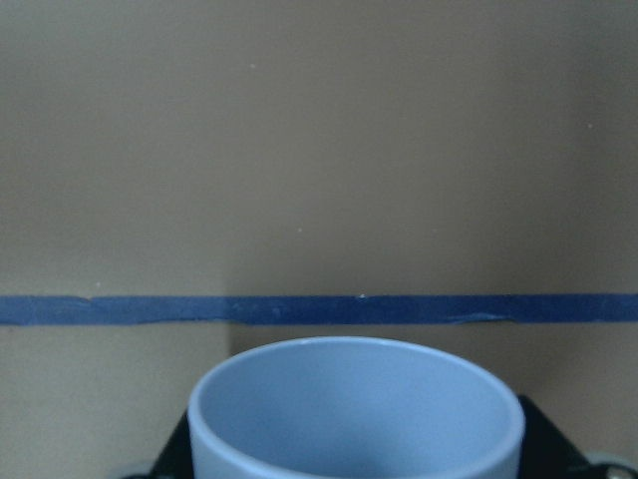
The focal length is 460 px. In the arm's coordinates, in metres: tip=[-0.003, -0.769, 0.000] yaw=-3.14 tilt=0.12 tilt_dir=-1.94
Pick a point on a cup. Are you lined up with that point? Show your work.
Cup: pixel (313, 408)
Going straight down, the gripper lands at: (355, 407)
Error right in the picture ≈ -0.014 m
Error up in the picture ≈ 0.006 m
Picture right, in the arm's axes = (cos(yaw), sin(yaw)) = (cos(-3.14), sin(-3.14)) = (-1.000, -0.002)
Picture up, in the arm's axes = (-sin(yaw), cos(yaw)) = (0.002, -1.000)
Move = error right × picture right + error up × picture up = -0.014 × (-1.000, -0.002) + 0.006 × (0.002, -1.000) = (0.014, -0.006) m
New position = tip + move = (-0.003, -0.769) + (0.014, -0.006) = (0.011, -0.775) m
Distance to move = √(0.014² + (-0.006)²) = 0.015 m
Lined up (within 0.02 m)? 0.015 < 0.02, so yes
